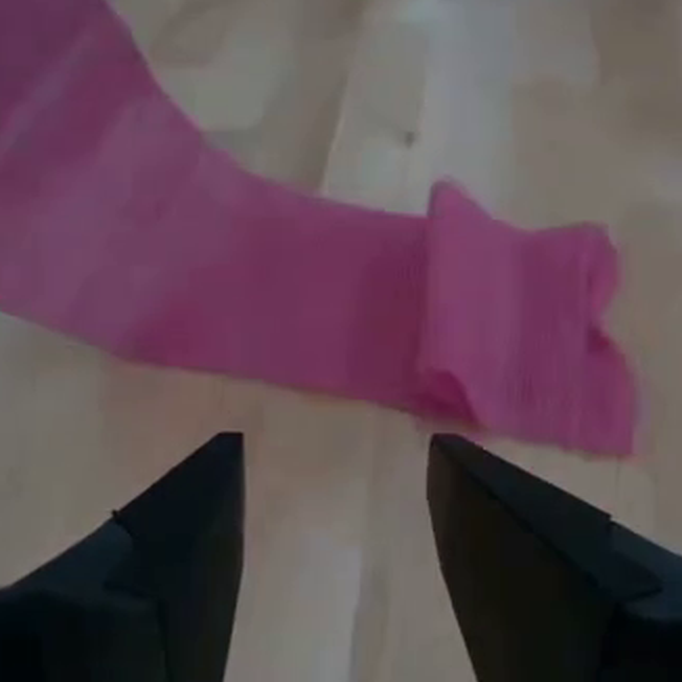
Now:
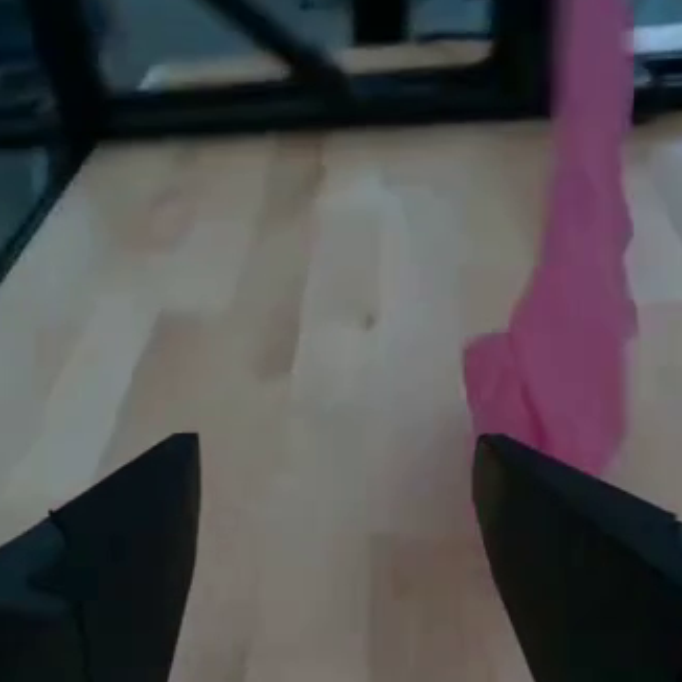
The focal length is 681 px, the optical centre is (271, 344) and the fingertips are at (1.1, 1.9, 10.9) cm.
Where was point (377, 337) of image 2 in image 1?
[416, 158]
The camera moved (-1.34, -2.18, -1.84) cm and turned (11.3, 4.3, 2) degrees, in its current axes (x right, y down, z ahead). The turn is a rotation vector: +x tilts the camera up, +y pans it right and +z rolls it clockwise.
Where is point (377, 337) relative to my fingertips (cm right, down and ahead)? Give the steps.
In image 1: (416, 158)
Lens distortion: small
Corrected for the turn = (416, 158) rotated by (-11.3, -4.3, -2) degrees = (355, 294)
Disparity in y = 294 - 337 = -43 px
Pixels from centre = 294 - 344 = -50 px
Depth = (focal length * move down - pixels from centre * move ahead) / disparity = (681 * (-2.18) - (-50) * (-1.84)) / (-43) = (-1484.58 - 92) / (-43) = -1576.58 / (-43) = 36.7 cm
Right of the camera = (x - centre x) * depth / focal length = (377 - 271) * 36.7 / 681 = 5.7 cm
Down from the camera = (y - centre y) * depth / focal length = (337 - 344) * 36.7 / 681 = -0.4 cm
From the fingertips = (right, down, depth) - fingertips = (5.7, -0.4, 36.7) - (1.1, 1.9, 10.9) = (4.6, -2.3, 25.8) cm
Would closing now pinch that exact spot? no
